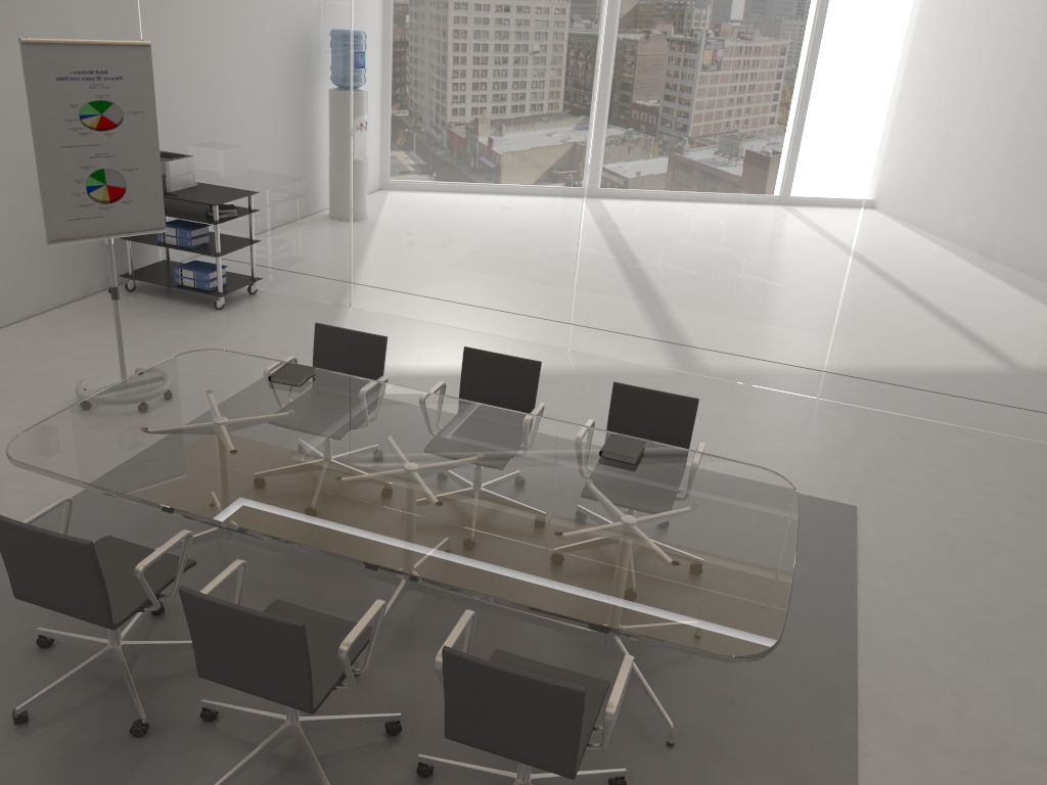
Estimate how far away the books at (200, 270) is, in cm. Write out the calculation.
Endpoints: (173, 272), (227, 269)
Actual span ≈ 43.1 cm
Apparent span = √((227 − 173)² + (272 − 269)²) = 54 px
Focal length ≈ 910 px
Depth = focal length × actual span / apparent span = 910 × 43.1 / 54 = 726.3 cm
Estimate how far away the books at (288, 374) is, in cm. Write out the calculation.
Endpoints: (270, 373), (311, 379)
Actual span ≈ 20.1 cm
Apparent span = √((311 − 270)² + (379 − 373)²) = 41 px
Depth = focal length × actual span / apparent span = 910 × 20.1 / 41 = 446.1 cm
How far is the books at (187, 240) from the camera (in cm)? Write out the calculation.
Endpoints: (157, 240), (209, 240)
Actual span ≈ 41.8 cm
Apparent span = 209 − 157 = 52 px
Depth = focal length × actual span / apparent span = 910 × 41.8 / 52 = 731.5 cm
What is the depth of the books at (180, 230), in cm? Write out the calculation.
Endpoints: (157, 235), (208, 229)
Actual span ≈ 41.4 cm
Apparent span = √((208 − 157)² + (235 − 229)²) = 51 px
Depth = focal length × actual span / apparent span = 910 × 41.4 / 51 = 738.7 cm
